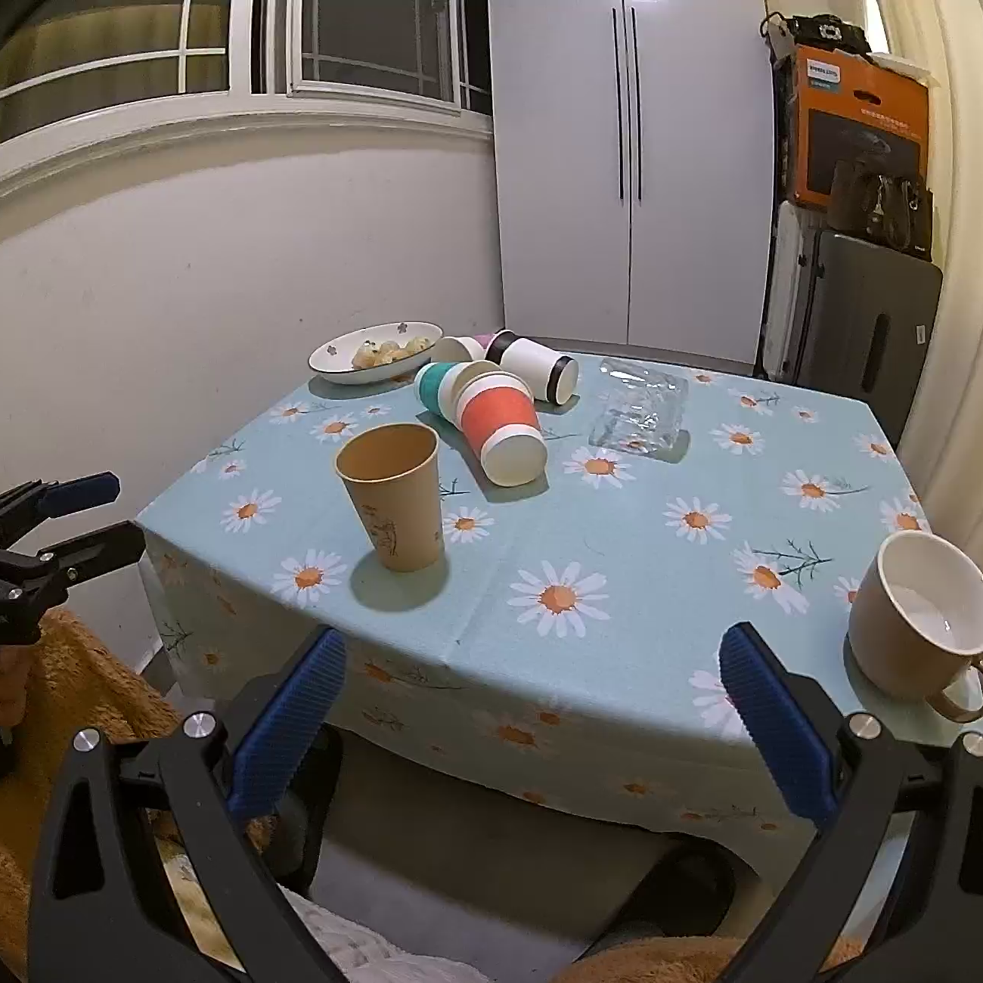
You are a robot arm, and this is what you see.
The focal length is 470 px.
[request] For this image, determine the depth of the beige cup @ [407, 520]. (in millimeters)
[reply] 292 millimeters
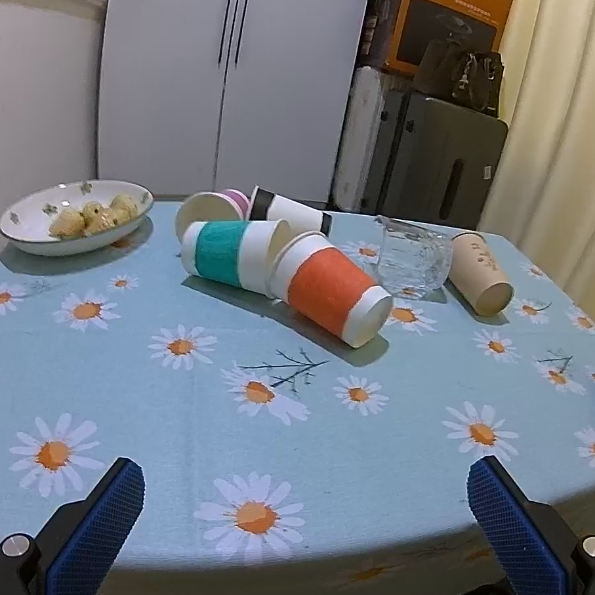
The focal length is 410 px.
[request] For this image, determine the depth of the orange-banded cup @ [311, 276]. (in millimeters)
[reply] 329 millimeters
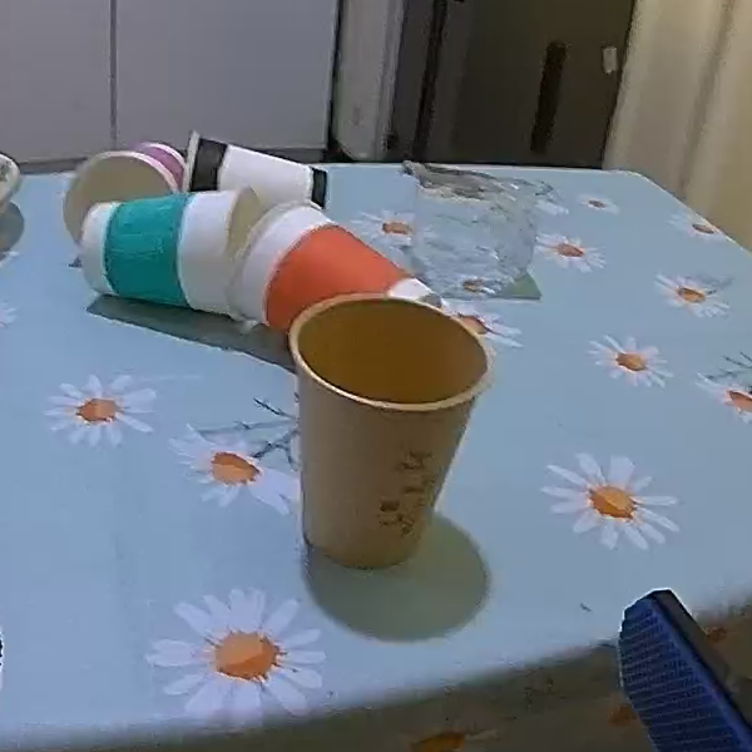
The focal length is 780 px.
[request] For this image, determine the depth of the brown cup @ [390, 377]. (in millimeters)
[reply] 299 millimeters
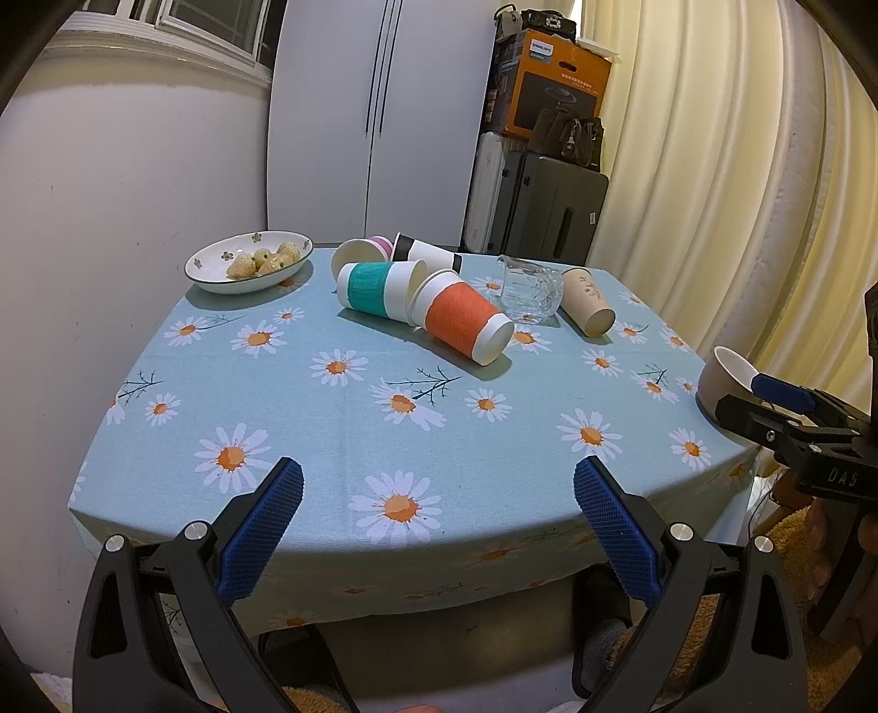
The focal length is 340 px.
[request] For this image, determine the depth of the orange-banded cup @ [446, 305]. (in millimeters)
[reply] 329 millimeters
